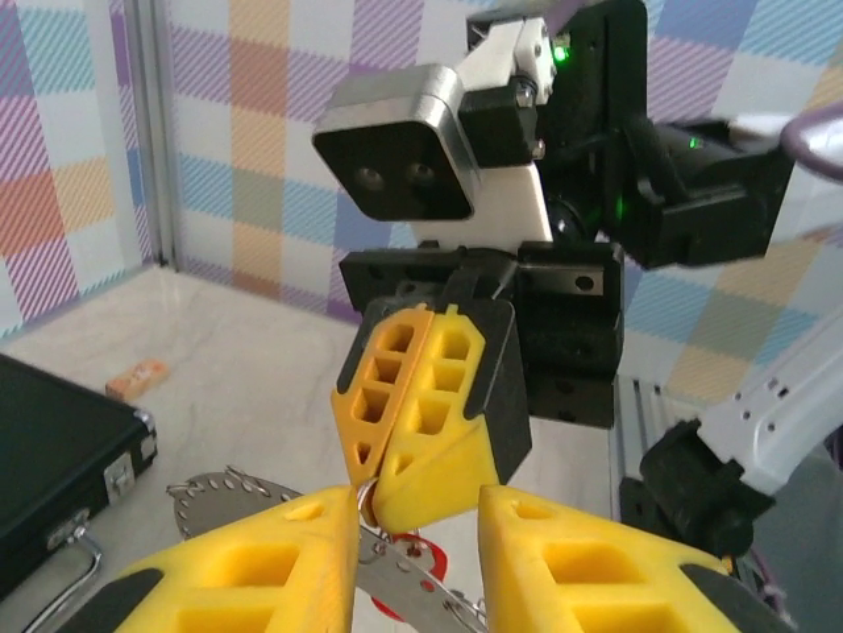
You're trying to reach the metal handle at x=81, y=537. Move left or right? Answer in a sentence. With the gripper as reference, the metal handle at x=81, y=537 sits to the left.
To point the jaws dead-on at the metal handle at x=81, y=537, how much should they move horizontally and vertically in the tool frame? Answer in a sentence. The in-plane displacement from the gripper axis to the metal handle at x=81, y=537 amounts to 0.260 m left and 0.257 m down.
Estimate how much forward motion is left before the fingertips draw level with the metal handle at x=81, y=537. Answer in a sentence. The approach depth from the fingertips to the metal handle at x=81, y=537 is about 0.217 m.
